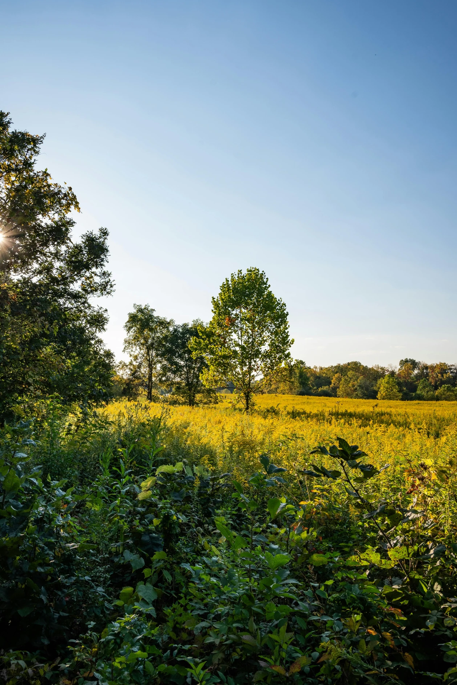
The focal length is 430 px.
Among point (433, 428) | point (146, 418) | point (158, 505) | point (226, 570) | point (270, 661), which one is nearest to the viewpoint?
point (270, 661)

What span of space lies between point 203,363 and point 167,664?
3085cm

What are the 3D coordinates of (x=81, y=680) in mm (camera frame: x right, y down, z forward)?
(-642, 1468, 1932)

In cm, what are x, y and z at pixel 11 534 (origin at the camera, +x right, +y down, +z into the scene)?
(-111, 98, 220)

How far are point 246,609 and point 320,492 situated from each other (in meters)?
2.23

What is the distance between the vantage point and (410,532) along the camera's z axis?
8.56 feet

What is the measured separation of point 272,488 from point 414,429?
27.1 feet

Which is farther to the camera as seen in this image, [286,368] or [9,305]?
[286,368]

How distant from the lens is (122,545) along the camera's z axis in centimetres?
288

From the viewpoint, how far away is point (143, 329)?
34823mm

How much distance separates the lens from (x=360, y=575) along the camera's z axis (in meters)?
2.29

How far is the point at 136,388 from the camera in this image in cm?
3330

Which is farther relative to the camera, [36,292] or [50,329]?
[36,292]

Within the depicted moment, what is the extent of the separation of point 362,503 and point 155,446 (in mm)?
2444

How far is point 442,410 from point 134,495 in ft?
88.8

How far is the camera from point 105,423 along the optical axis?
596cm

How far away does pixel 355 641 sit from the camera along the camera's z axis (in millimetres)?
2079

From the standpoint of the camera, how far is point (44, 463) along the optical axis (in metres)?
4.71

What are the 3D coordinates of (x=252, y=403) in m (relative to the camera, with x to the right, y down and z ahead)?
(1.27, 3.24, 23.04)

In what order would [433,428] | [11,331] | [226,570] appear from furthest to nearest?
[433,428], [11,331], [226,570]

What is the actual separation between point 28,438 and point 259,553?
2257 millimetres

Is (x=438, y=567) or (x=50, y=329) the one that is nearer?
(x=438, y=567)

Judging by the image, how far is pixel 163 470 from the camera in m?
3.18
